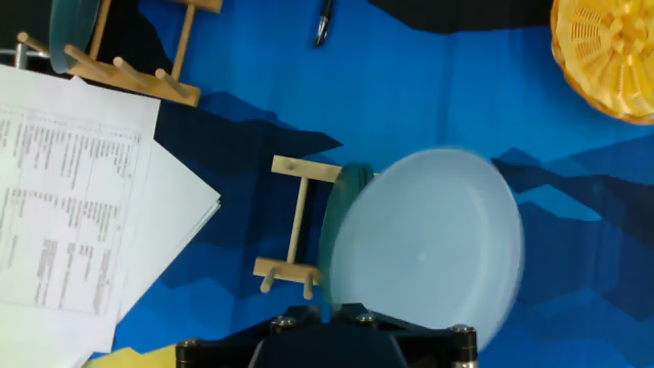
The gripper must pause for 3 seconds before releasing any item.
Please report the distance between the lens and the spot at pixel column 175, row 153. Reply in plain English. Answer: 21 inches from the camera.
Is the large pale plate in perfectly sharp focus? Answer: No, its edges are slightly blurred.
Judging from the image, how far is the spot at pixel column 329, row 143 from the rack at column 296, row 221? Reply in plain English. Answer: roughly 4 inches
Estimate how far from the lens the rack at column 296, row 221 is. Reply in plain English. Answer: I'd estimate 21 inches.
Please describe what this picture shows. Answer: A gripper is seen above a blue and black surface with a pale plate, wooden racks holding other plates, printed papers, a pen and a yellow woven basket.
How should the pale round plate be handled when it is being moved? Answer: Gently, with a secure grip on its rim.
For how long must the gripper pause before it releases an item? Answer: The gripper must pause for 3 seconds.
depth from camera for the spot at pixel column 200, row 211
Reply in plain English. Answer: It's 21 inches away.
